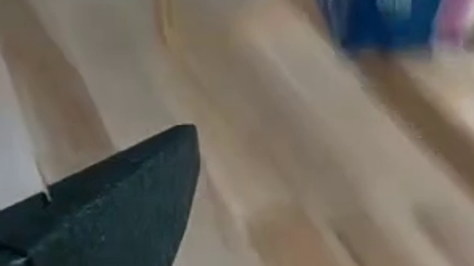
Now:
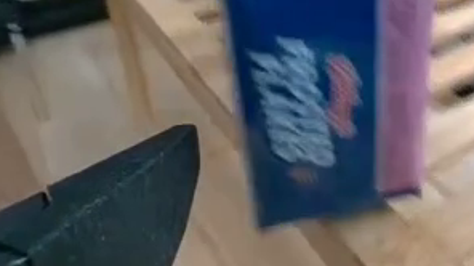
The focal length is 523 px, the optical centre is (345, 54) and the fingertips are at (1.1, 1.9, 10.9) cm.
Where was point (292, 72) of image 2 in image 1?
out of view
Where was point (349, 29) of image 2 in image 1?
out of view
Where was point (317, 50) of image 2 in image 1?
out of view
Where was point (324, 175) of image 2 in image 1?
[401, 13]
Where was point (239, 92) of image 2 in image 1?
out of view
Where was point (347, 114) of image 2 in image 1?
out of view
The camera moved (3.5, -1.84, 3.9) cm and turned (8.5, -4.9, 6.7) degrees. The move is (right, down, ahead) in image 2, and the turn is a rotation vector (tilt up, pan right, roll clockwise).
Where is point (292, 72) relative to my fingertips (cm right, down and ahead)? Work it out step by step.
In image 1: out of view, so can't triangulate
Estimated depth ≈ 10.2 cm
Right of the camera = (x - centre x) × depth / focal length = (292 - 345) × 10.2 / 523 = -1.0 cm
Down from the camera = (y - centre y) × depth / focal length = (72 - 54) × 10.2 / 523 = 0.4 cm
Offset = (right, down, depth) - fingertips = (-1.0, 0.4, 10.2) - (1.1, 1.9, 10.9) = (-2.1, -1.5, -0.7) cm
Would closing now pinch that exact spot? maybe
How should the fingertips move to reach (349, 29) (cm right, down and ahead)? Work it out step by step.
In image 1: out of view, so can't triangulate
Estimated depth ≈ 10.1 cm
Right of the camera = (x - centre x) × depth / focal length = (349 - 345) × 10.1 / 523 = 0.1 cm
Down from the camera = (y - centre y) × depth / focal length = (29 - 54) × 10.1 / 523 = -0.5 cm
Offset = (right, down, depth) - fingertips = (0.1, -0.5, 10.1) - (1.1, 1.9, 10.9) = (-1.0, -2.4, -0.8) cm
Would closing now pinch that exact spot? no
